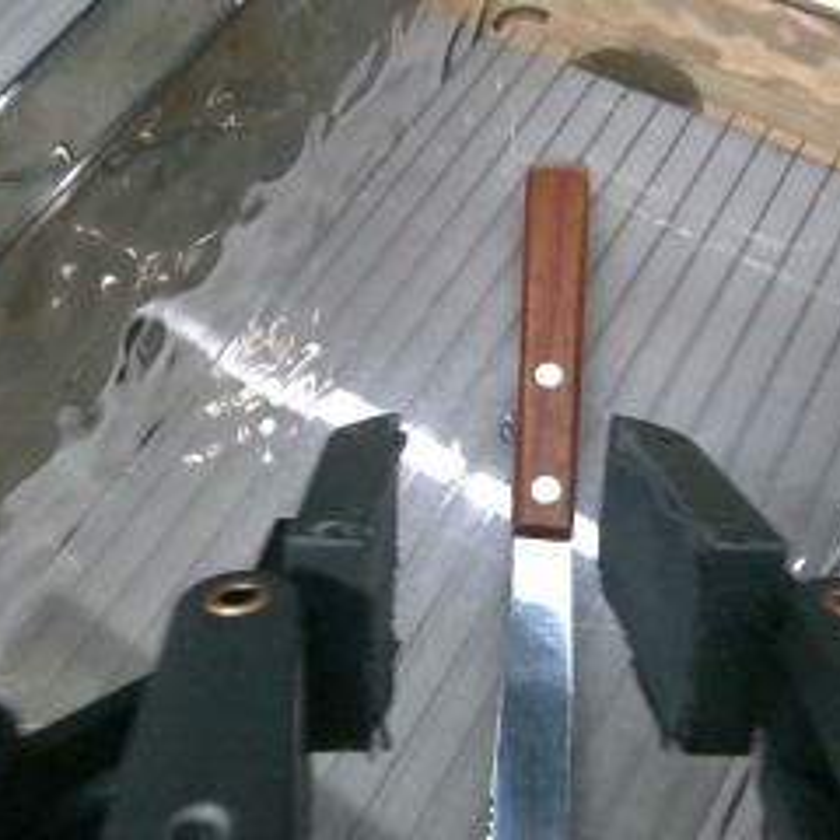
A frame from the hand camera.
**Question:** To pick up the knife handle, how wide is it across in meters? Tell me briefly.
**Answer:** Roughly 0.013 meters.

**Question:** Tell me the distance from the viewpoint to the knife handle. I need it in meters. Answer in a sentence.
**Answer:** That's 0.184 meters.

